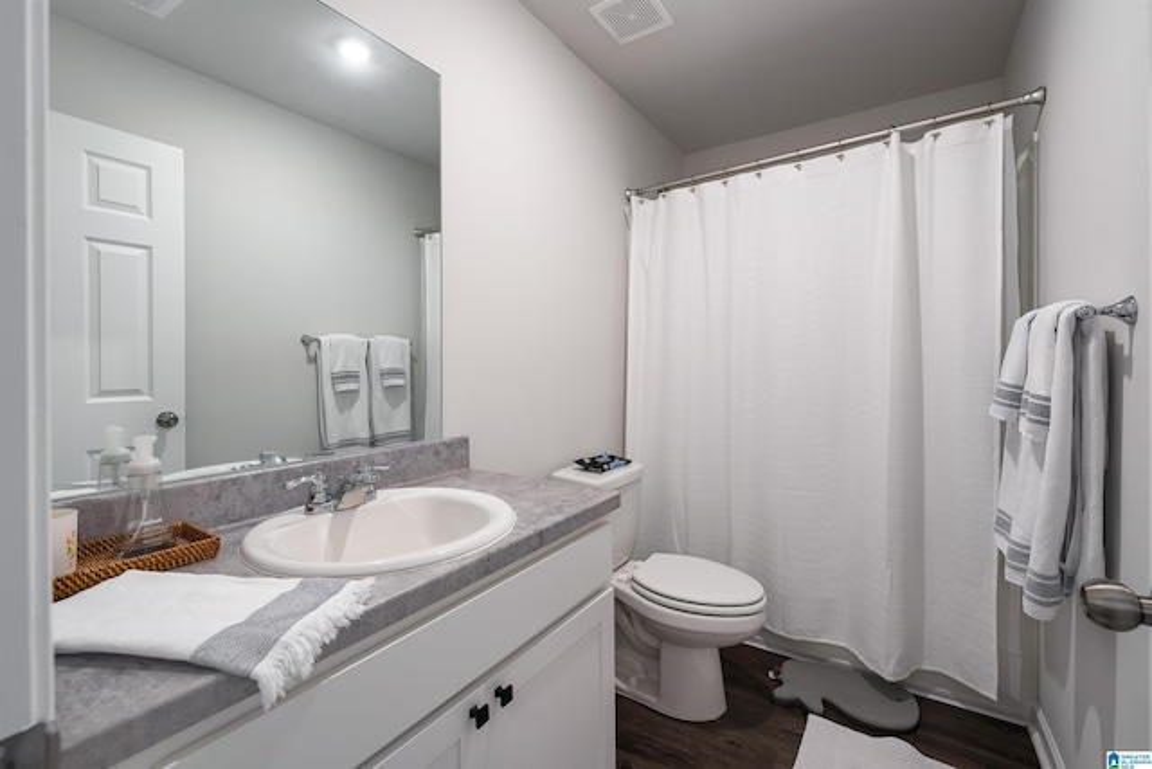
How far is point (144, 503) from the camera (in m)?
0.858
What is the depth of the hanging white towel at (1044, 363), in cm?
116.0
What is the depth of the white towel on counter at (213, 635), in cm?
59.3
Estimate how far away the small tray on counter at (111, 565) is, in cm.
79.7
